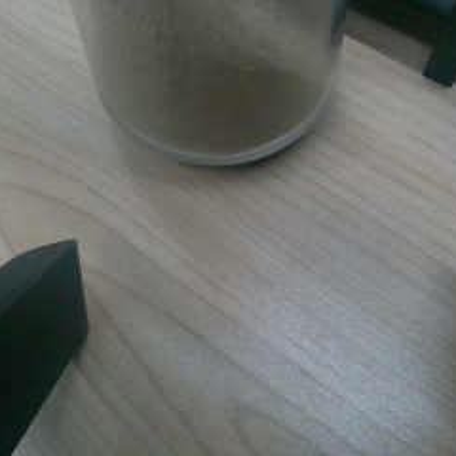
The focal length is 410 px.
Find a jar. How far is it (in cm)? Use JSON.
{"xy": [211, 78], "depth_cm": 6.4}
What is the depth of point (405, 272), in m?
0.080
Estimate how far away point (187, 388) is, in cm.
7.1
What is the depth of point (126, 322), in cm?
7.6
